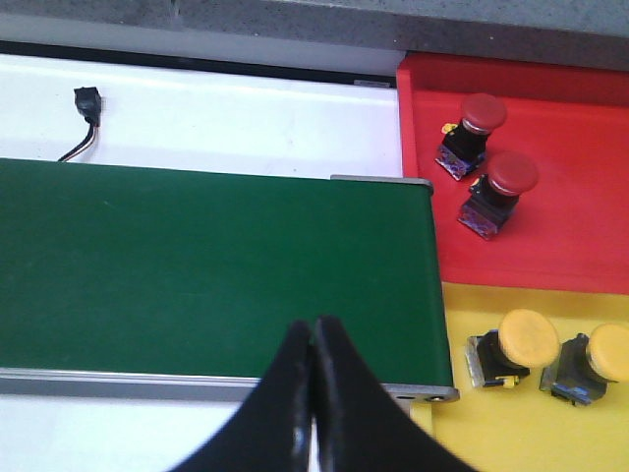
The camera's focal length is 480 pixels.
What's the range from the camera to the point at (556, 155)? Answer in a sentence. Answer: The point at (556, 155) sits about 47.5 centimeters away.
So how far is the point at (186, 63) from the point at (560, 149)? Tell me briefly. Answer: About 38.9 centimeters.
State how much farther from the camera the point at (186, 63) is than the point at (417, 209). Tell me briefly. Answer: Estimated 15.4 centimeters.
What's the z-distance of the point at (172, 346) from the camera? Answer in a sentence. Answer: It's about 29.3 centimeters away.
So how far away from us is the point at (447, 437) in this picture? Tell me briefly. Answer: Roughly 33.9 centimeters.
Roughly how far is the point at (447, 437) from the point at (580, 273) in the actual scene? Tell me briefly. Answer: Around 18.3 centimeters.
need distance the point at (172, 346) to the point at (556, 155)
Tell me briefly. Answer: Estimated: 39.6 centimeters.
